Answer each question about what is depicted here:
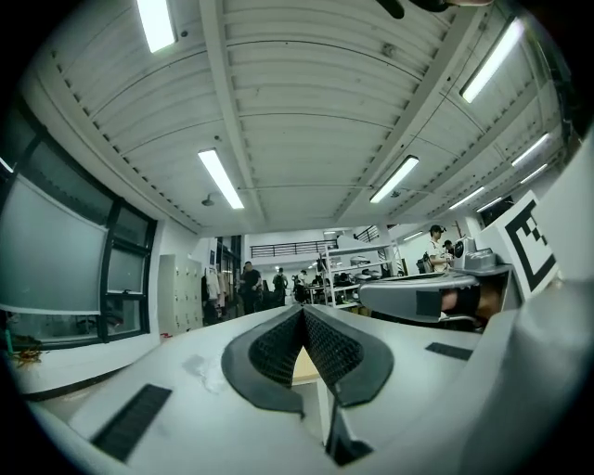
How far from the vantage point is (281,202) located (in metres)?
2.788

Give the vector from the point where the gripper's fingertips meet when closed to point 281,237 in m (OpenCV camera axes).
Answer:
(-0.762, 0.000, 5.683)

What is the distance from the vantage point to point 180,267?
2.010 metres

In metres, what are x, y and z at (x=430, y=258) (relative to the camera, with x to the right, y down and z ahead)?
(1.945, 0.325, 1.640)

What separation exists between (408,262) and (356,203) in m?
4.736

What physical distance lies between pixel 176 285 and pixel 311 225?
312.9cm

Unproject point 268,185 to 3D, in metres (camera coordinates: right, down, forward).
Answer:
(-0.519, -0.862, 2.233)

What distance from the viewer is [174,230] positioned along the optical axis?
2335mm

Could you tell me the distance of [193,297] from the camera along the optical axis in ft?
7.342

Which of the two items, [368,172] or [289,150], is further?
[368,172]

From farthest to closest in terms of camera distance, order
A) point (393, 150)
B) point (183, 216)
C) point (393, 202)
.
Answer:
1. point (393, 202)
2. point (183, 216)
3. point (393, 150)

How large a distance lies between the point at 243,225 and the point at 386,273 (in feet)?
12.860

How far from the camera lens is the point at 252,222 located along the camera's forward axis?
3442 mm

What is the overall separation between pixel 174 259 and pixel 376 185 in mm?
3880

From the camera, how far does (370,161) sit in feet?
6.168

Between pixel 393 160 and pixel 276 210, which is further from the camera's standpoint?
pixel 276 210

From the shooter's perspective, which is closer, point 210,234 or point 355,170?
point 355,170

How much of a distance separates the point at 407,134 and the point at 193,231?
174.05 inches

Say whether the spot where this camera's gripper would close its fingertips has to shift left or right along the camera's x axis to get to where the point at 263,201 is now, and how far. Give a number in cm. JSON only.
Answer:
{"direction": "left", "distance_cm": 73.1}

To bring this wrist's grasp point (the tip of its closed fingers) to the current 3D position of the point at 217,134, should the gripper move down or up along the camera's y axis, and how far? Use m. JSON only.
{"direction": "up", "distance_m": 1.198}

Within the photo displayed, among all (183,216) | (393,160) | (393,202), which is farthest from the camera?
(393,202)

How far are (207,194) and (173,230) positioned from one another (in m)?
1.152

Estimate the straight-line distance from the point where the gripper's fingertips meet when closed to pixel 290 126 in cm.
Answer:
174.9

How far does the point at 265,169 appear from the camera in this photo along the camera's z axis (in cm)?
188.8

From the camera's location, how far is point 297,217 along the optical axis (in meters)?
3.526

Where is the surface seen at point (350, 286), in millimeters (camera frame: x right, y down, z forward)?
(1044, 1027, 2724)

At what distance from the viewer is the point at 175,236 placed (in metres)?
2.388
